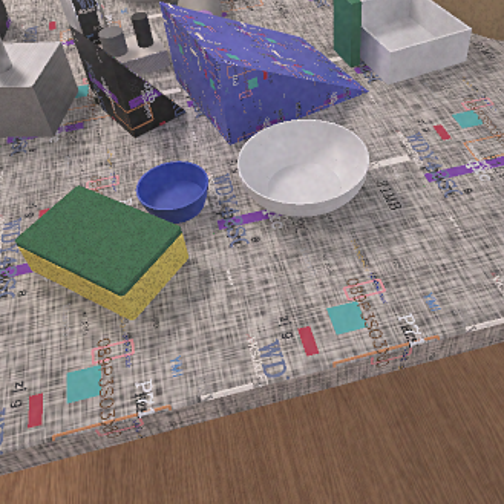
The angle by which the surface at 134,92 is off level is 90°.
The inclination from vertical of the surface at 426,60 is 0°.
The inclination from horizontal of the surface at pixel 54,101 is 90°.
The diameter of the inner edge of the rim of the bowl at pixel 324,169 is 10 centimeters.
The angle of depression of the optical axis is 48°.
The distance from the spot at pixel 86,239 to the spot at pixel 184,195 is 10 centimeters.
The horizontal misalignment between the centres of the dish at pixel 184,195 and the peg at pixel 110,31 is 25 centimeters.
